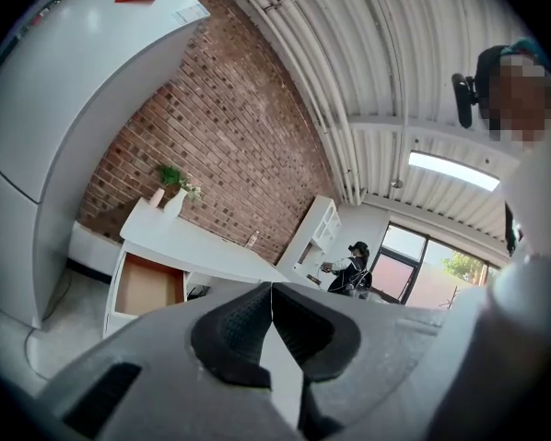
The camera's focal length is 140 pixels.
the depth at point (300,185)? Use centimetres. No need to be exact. 189
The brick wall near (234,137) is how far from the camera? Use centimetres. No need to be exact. 104
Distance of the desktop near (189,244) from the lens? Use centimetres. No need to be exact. 67
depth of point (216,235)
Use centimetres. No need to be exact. 123
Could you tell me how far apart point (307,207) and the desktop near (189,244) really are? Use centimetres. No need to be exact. 183
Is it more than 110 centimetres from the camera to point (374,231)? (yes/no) yes
